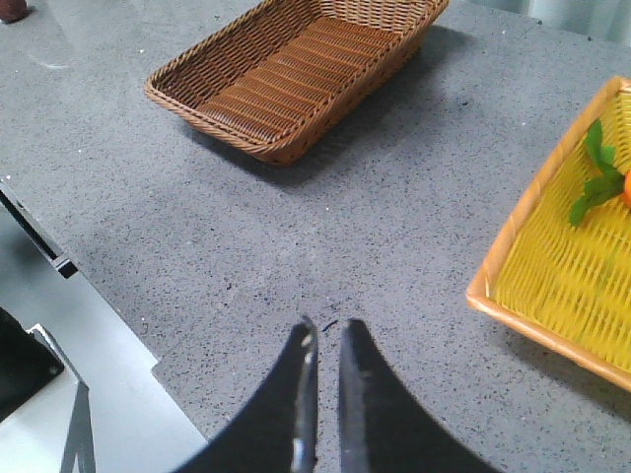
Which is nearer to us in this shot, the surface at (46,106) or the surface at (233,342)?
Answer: surface at (233,342)
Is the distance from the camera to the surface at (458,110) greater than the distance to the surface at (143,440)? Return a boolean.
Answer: False
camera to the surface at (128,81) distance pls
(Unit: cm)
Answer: 74.0
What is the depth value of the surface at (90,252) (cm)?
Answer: 52.0
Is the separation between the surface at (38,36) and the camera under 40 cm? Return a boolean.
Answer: False
